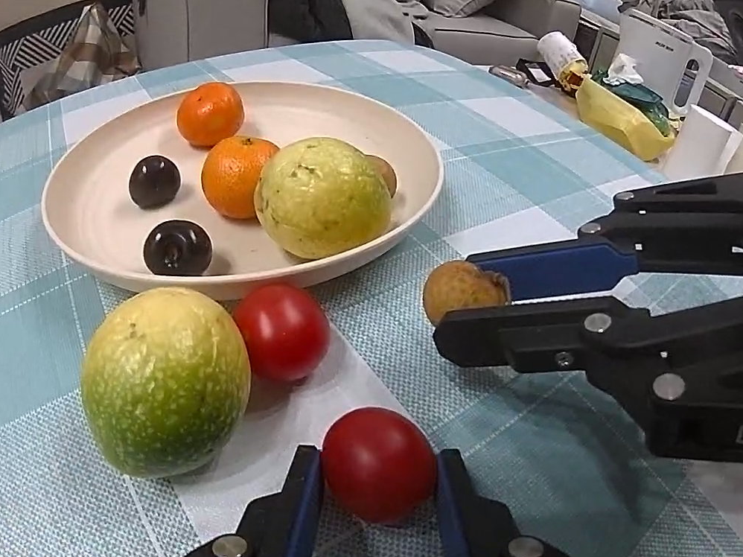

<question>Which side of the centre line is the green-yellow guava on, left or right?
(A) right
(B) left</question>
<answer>(B)</answer>
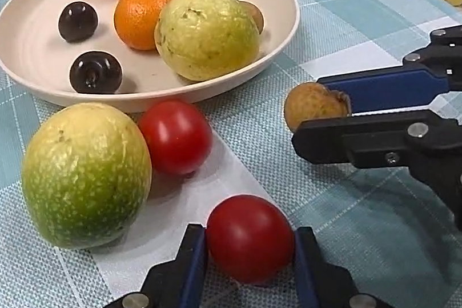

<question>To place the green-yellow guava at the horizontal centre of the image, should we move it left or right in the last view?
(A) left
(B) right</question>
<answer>(B)</answer>
